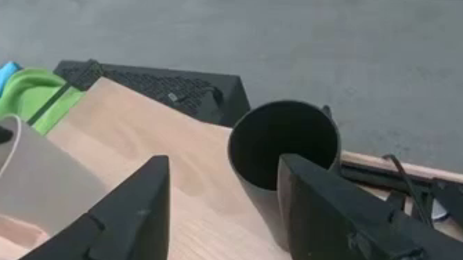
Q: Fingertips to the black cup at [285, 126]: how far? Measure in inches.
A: 9.6 in
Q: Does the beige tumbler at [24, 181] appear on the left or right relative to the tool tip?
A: Left
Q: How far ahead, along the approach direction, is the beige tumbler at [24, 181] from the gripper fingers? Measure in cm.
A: 23.2 cm
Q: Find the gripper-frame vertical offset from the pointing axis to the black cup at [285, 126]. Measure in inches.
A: 3.4 in down
